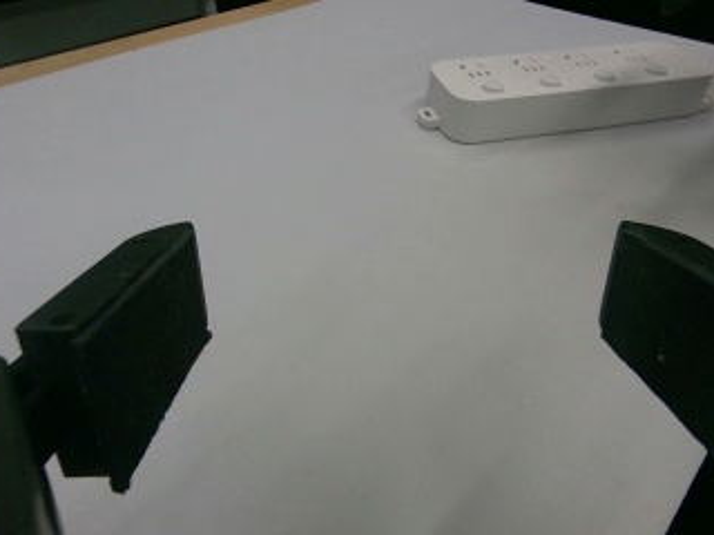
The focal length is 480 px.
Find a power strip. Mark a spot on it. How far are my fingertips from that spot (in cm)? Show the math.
Where the fingertips would meet: at (414, 295), depth ~ 11.2 cm
Power strip: at (503, 96), depth ~ 30.7 cm
Ahead = object depth - fingertip depth = 30.7 - 11.2 = 19.5 cm
Right of the fingertips ~ 7.5 cm
Down from the fingertips ~ -11.5 cm
Total distance = sqrt(ahead**2 + right**2 + down**2) = sqrt(19.5**2 + 7.5**2 + (-11.5)**2) = 23.8 cm
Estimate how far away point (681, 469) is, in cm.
16.5
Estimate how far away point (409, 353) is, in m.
0.20
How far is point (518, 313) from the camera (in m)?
0.22
